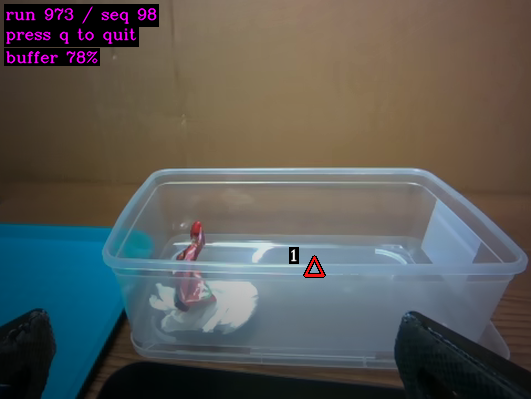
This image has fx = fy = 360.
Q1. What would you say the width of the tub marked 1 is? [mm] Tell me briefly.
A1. Somewhere near 290 mm.

